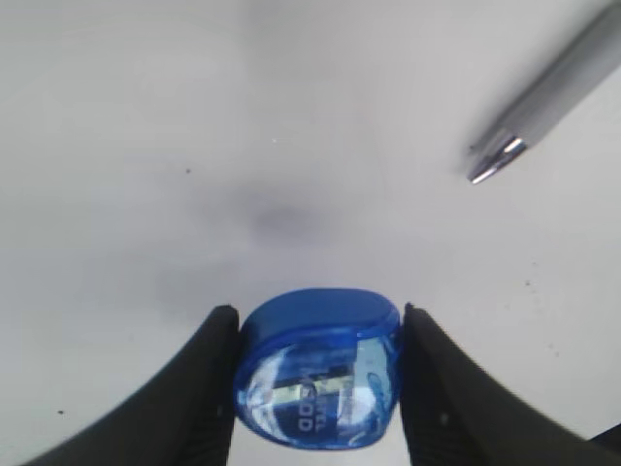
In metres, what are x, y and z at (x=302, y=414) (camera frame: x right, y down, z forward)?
(-0.002, 0.042, 0.102)

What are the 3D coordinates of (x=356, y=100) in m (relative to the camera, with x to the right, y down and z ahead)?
(0.013, -0.033, 0.136)

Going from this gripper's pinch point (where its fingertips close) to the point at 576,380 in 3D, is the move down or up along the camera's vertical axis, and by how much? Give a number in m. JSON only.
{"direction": "down", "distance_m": 0.031}

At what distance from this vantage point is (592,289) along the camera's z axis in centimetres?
16.9

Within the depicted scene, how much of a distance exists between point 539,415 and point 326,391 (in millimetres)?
42

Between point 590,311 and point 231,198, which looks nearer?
point 231,198

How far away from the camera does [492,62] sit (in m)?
0.14

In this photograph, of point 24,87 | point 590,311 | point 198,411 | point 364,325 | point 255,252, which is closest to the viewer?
point 198,411

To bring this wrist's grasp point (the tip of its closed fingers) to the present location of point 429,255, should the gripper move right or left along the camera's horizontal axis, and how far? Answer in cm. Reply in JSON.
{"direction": "right", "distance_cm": 3.7}

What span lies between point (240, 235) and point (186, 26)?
61 millimetres

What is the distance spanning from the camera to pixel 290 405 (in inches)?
4.02

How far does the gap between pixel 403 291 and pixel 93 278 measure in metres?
0.10

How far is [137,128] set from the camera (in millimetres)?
134

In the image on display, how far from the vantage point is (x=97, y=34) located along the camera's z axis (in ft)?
0.41

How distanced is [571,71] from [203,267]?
121mm

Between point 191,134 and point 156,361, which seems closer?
point 191,134

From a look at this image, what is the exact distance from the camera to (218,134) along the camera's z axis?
0.14 m

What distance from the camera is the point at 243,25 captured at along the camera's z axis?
0.13 meters

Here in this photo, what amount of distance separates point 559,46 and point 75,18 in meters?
0.13

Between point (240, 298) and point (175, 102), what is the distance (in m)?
0.07

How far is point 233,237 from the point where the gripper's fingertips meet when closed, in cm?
4.7

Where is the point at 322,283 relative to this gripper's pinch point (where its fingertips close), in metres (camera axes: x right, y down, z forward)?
(0.001, -0.009, 0.039)

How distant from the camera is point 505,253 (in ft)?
0.53

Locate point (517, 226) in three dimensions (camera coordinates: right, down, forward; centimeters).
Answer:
(6.7, 0.3, 15.7)

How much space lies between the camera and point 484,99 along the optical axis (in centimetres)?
13.9

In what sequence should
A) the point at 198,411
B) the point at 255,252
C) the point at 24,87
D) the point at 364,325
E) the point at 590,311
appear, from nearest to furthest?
1. the point at 198,411
2. the point at 364,325
3. the point at 24,87
4. the point at 255,252
5. the point at 590,311

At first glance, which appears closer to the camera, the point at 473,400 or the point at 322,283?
the point at 473,400
